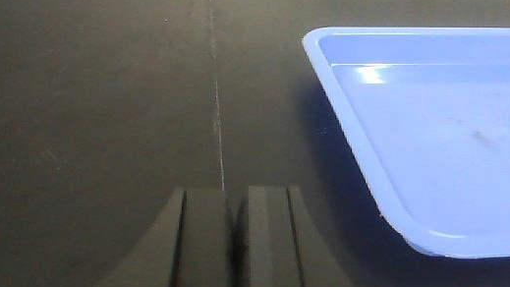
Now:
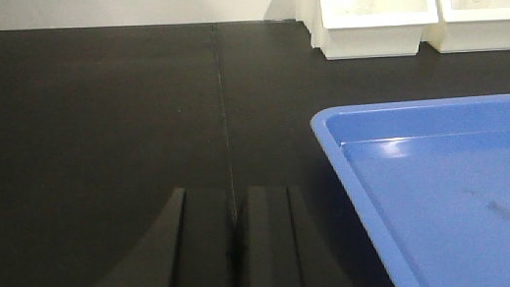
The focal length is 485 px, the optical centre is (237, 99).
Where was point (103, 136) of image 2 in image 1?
[85, 38]
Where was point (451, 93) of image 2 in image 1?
[447, 25]
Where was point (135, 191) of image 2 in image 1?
[117, 95]
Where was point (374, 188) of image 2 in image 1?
[362, 110]
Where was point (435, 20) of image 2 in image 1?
out of view
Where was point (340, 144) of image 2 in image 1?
[331, 65]
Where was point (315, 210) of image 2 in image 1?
[301, 127]
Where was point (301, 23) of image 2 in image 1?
out of view
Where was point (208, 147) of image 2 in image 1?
[195, 59]
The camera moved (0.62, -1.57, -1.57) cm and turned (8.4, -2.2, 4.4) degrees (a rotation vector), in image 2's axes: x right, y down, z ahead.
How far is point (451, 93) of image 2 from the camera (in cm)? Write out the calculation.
Match in image 1: (447, 25)
Lens distortion: small
Corrected for the turn = (447, 25) rotated by (-8.4, 2.2, -4.4) degrees = (463, 79)
Shift in y = 79 − 93 = -14 px
Pixels from centre = 79 − 99 = -20 px
Depth = (focal length × move down − pixels from centre × move ahead) ÷ shift = (485 × (-1.57) − (-20) × (-1.57)) ÷ (-14) = (-761.45 − 31.4) ÷ (-14) = -792.85 ÷ (-14) = 56.6 cm
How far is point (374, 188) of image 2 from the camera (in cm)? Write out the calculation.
Match in image 1: (362, 110)
Lens distortion: small
Corrected for the turn = (362, 110) rotated by (-8.4, 2.2, -4.4) degrees = (387, 172)
Shift in y = 172 − 188 = -16 px
Pixels from centre = 172 − 99 = 73 px
Depth = (focal length × move down − pixels from centre × move ahead) ÷ shift = (485 × (-1.57) − 73 × (-1.57)) ÷ (-16) = (-761.45 − (-114.61)) ÷ (-16) = -646.84 ÷ (-16) = 40.4 cm
